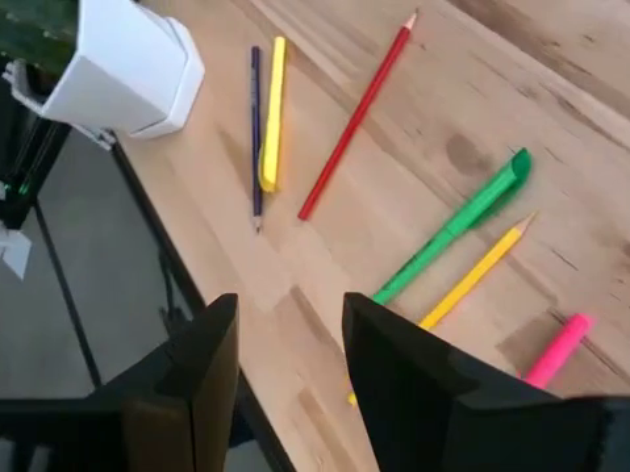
To bring the tool in line with the pink marker at (579,324), nudge it right.
To bring the tool in line with the green pen at (491,197), nudge it right.
Moving straight along its axis, the tool tip reaches the level of the green pen at (491,197) after 6.0 inches.
The pink marker at (579,324) lies ahead of the gripper tips, along the gripper axis, by 4.0 inches.
In the gripper's frame, the pink marker at (579,324) sits relative to its pointing line, up or down, at 2.6 inches down.
